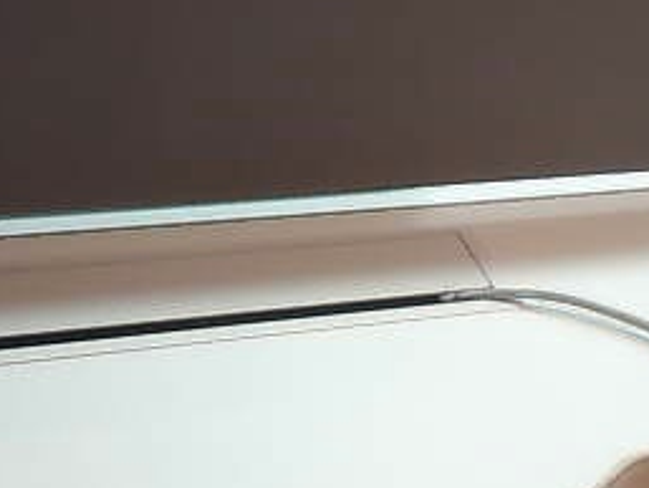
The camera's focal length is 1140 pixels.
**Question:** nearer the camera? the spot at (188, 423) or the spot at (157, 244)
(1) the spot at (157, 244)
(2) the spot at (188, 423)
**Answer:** 2

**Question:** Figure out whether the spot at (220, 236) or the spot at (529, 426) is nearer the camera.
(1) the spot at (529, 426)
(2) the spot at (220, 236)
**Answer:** 1

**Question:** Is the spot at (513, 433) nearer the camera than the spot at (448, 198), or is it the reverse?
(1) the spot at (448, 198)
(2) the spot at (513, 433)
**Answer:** 2

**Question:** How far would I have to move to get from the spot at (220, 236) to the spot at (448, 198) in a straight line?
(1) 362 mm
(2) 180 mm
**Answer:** 2

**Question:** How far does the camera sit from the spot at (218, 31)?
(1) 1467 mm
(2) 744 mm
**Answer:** 2

